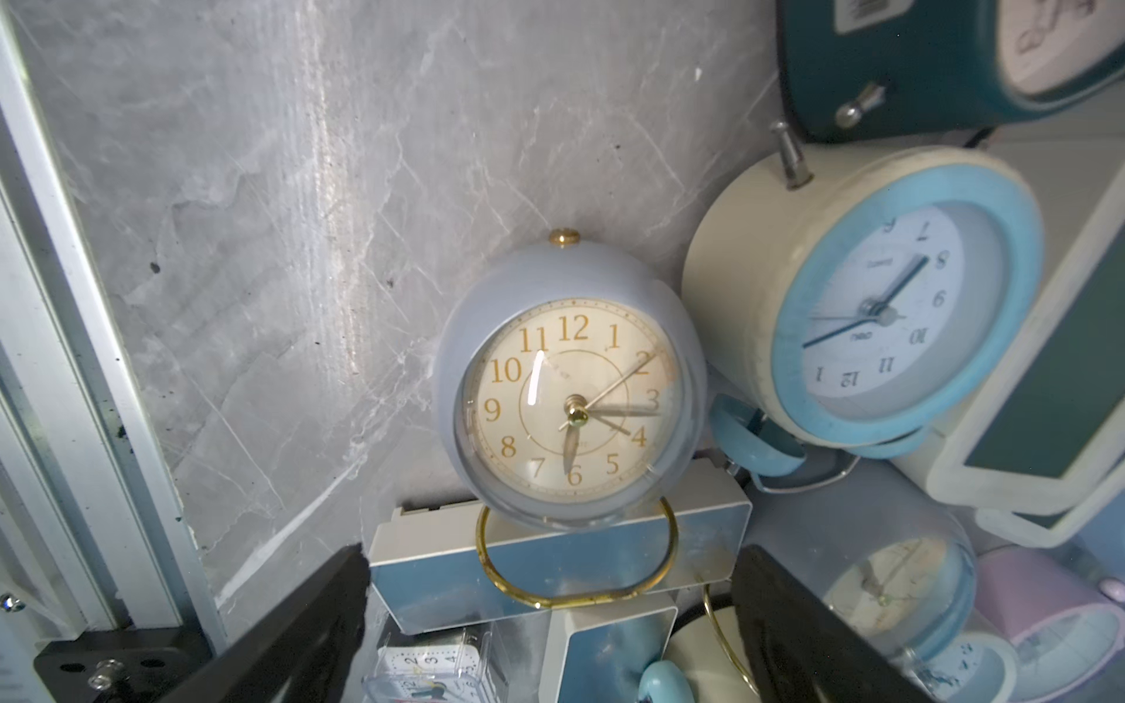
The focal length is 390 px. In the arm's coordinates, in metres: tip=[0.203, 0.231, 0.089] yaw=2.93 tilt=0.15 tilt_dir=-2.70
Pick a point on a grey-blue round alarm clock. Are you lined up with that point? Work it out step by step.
Grey-blue round alarm clock: pixel (572, 402)
Going straight down, the gripper lands at: (541, 468)
Error right in the image: about 0.009 m
Error up in the image: about 0.022 m
Image right, in the arm's axes = (cos(yaw), sin(yaw)) = (cos(2.93), sin(2.93)) = (-0.978, 0.210)
Image up, in the arm's axes = (-sin(yaw), cos(yaw)) = (-0.210, -0.978)
Move = error right * image right + error up * image up = 0.009 * (-0.978, 0.210) + 0.022 * (-0.210, -0.978) = (-0.013, -0.020) m
New position = tip + move = (0.203, 0.231) + (-0.013, -0.020) = (0.190, 0.211) m
Distance to move = sqrt((-0.013)^2 + (-0.020)^2) = 0.024 m
Lined up (within 0.02 m)? 0.024 >= 0.02, so no
